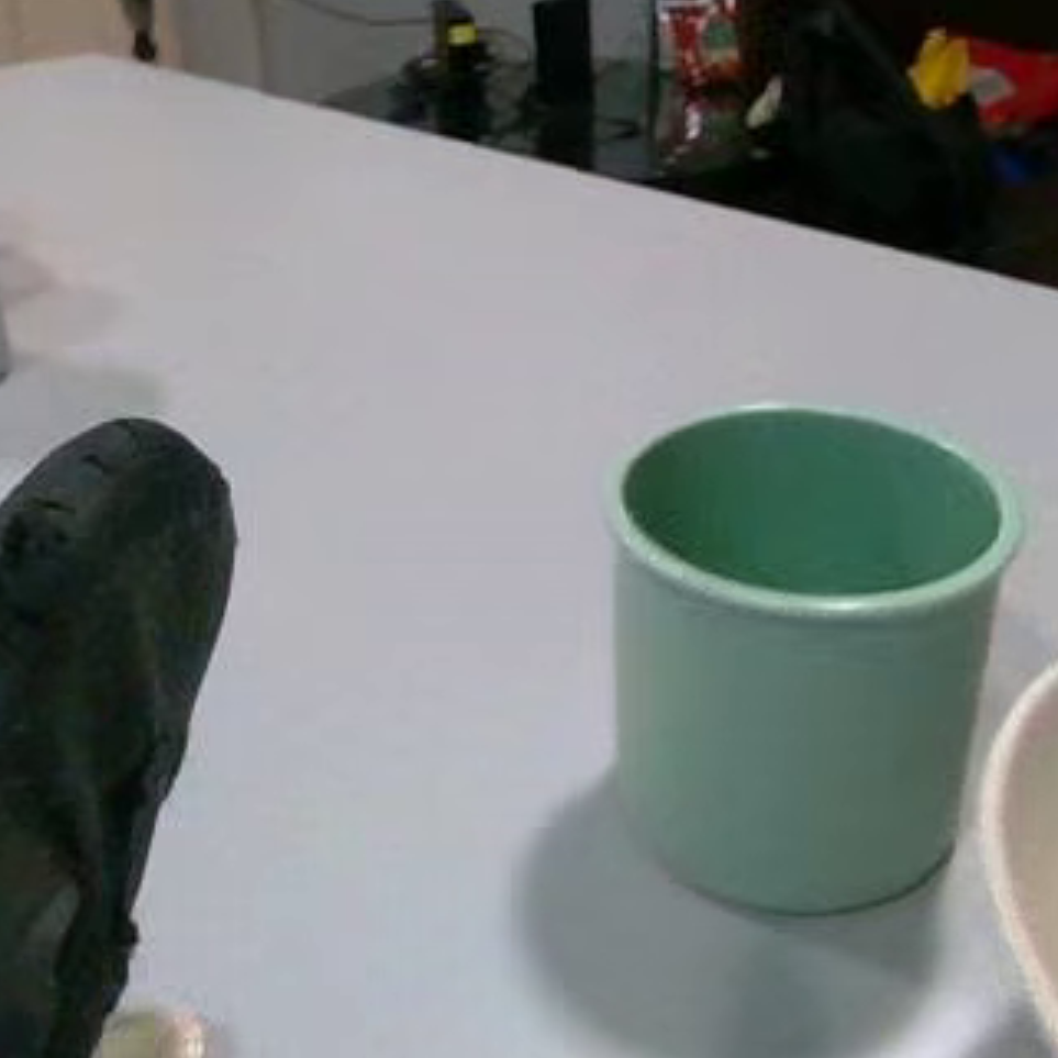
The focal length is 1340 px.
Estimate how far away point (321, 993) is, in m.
0.252
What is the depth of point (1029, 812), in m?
0.215
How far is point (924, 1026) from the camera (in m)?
0.242
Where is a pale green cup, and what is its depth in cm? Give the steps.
Location: (815, 555)
Edges: (734, 899), (840, 416)
Apparent size = √((840 - 734)² + (899 - 416)²) = 494 px
Real size ≈ 10.3 cm
Distance = focal length · real size / apparent size = 1340 · 10.3 / 494 = 27.9 cm
